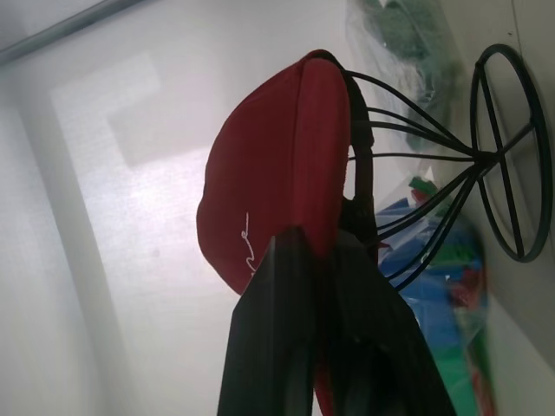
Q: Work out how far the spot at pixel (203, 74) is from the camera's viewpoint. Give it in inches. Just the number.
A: 27.5
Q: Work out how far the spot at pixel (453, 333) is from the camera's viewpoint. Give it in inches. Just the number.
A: 15.2
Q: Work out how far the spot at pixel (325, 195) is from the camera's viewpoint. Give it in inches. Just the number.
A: 3.2
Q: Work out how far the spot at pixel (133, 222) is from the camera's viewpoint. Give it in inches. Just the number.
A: 31.1
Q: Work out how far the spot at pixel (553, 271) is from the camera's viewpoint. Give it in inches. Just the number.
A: 8.1
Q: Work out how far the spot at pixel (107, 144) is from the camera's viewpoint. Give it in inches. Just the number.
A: 30.5
